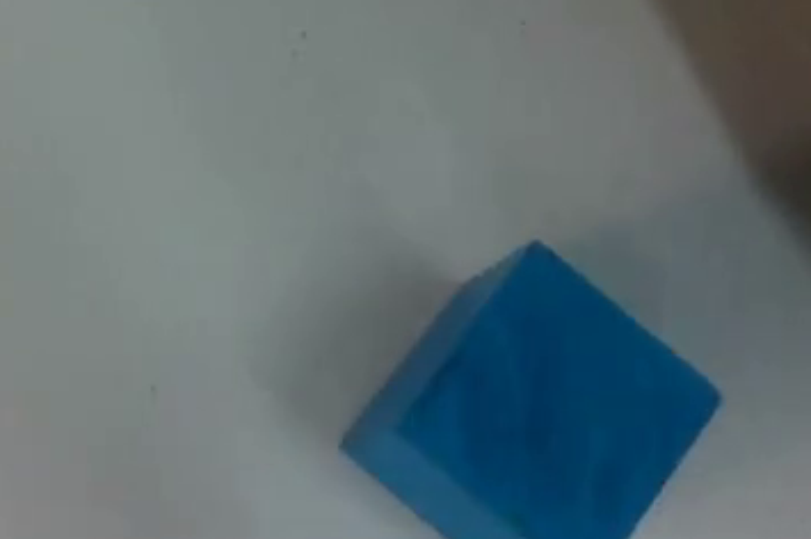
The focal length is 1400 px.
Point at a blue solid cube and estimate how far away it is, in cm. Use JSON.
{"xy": [538, 414], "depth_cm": 27.7}
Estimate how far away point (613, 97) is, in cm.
35.0
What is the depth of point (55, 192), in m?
0.32
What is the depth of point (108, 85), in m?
0.33
